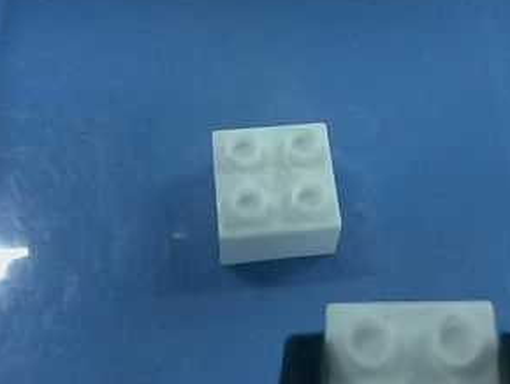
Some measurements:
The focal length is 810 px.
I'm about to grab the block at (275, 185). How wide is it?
3.1 cm
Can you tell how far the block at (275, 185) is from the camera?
22.0 cm
